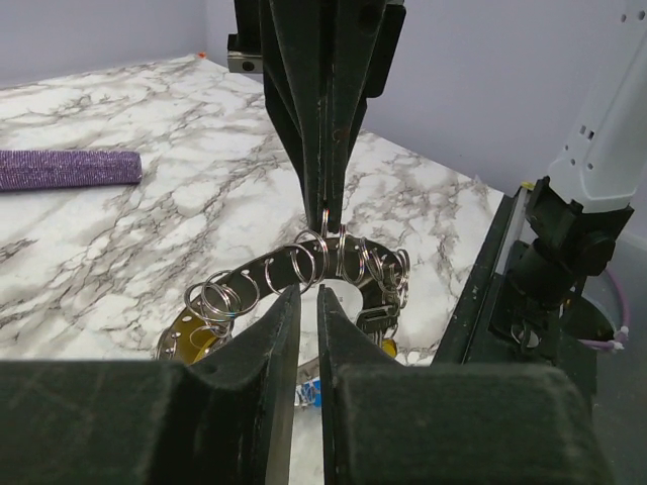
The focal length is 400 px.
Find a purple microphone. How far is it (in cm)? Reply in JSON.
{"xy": [66, 168], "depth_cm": 42.4}
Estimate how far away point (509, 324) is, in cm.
42.9
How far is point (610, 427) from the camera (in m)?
0.359
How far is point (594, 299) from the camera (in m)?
0.509
